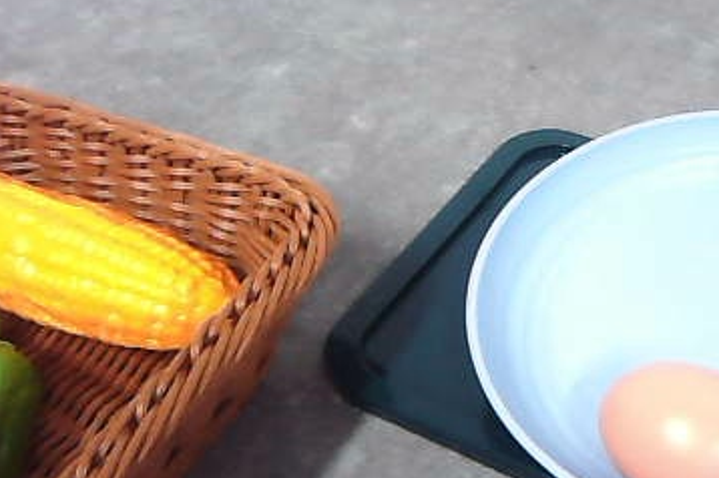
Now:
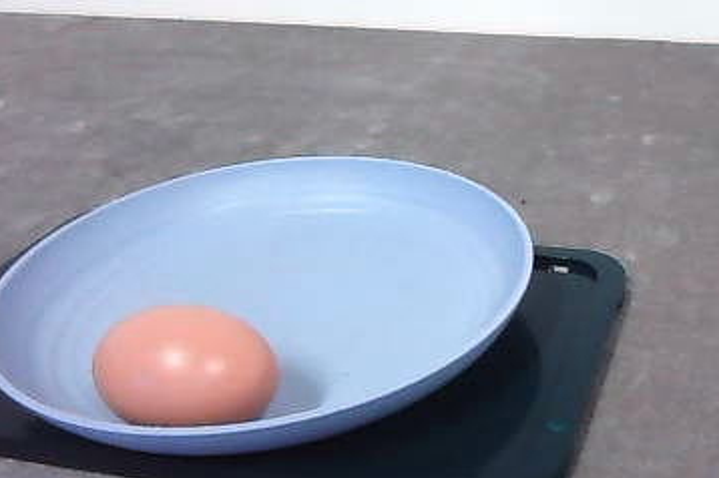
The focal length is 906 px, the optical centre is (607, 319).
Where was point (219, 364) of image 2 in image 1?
out of view
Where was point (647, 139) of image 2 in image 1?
out of view
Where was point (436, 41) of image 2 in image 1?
out of view
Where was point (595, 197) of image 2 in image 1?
out of view
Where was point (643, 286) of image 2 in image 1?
out of view
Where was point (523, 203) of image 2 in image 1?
out of view
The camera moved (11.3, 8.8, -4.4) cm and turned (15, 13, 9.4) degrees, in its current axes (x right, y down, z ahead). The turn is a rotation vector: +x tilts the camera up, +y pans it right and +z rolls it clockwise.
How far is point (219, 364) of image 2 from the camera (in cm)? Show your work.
Match in image 1: out of view, so can't triangulate
Depth ~ 28.5 cm
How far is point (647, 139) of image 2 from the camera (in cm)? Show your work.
Match in image 1: out of view, so can't triangulate
Depth ~ 53.9 cm
